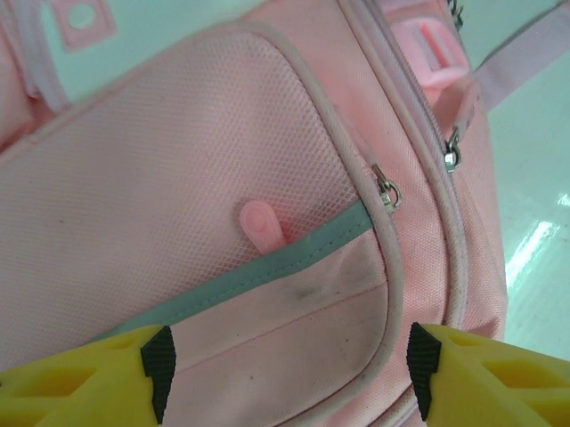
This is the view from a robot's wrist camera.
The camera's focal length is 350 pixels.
**Question:** camera to the surface at column 27, row 310 distance pls
a) 5.8 in b) 2.9 in
**Answer:** a)

**Question:** In this picture, how far from the camera is the surface at column 88, row 237?
a) 15.1 in b) 9.3 in c) 5.7 in d) 3.5 in
**Answer:** c)

**Question:** what is distance of the longer zip near column 451, row 160 to the camera
a) 5.3 in b) 8.0 in
**Answer:** a)

**Question:** Okay, the surface at column 171, row 363 versus the surface at column 191, row 220: which one's closer to the camera?
a) the surface at column 171, row 363 b) the surface at column 191, row 220
**Answer:** a)

